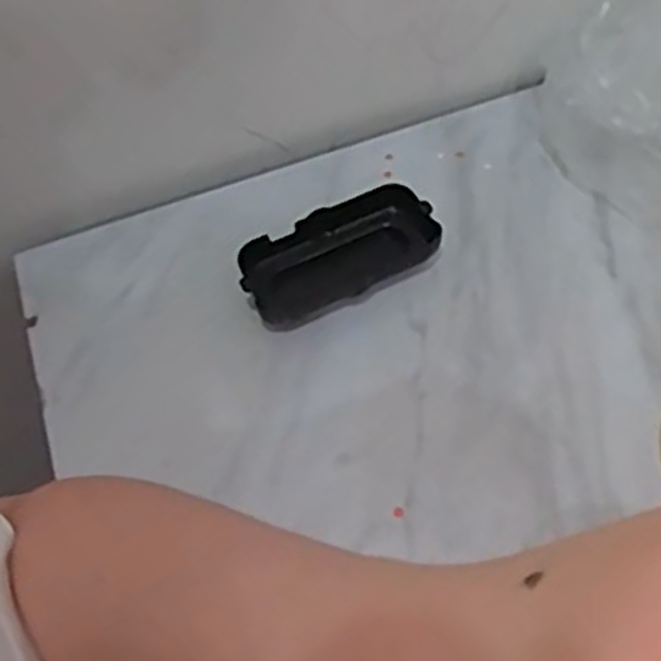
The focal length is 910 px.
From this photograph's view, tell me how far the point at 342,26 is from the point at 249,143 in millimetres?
97

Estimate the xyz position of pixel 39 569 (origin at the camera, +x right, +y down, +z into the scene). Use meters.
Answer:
(-0.100, 0.082, 0.321)

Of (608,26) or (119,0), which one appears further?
(608,26)

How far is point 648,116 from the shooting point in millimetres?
473

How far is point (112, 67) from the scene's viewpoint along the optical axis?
19.20 inches

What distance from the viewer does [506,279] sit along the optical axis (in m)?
0.509

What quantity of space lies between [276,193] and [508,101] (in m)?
0.164

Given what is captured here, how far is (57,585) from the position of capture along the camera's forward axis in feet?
1.021

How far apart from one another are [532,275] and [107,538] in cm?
29.1

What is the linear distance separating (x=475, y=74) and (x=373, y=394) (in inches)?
8.79

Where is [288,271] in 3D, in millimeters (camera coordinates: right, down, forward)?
(-24, -34, 517)

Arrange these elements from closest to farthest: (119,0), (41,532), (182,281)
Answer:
(41,532), (119,0), (182,281)

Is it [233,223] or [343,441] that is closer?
[343,441]

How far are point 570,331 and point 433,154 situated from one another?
14.8cm

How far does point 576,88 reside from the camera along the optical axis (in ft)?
1.649

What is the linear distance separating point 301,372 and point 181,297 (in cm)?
8.4

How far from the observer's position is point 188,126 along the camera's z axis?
53.8 cm

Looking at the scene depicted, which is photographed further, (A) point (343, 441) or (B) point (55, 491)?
(A) point (343, 441)

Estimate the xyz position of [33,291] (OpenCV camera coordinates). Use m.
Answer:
(-0.176, -0.024, 0.540)

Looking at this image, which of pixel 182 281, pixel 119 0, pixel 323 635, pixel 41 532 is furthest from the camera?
pixel 182 281

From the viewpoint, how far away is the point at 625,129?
1.585ft

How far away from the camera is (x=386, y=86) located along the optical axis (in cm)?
55.3

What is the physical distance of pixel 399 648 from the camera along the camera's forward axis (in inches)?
7.26
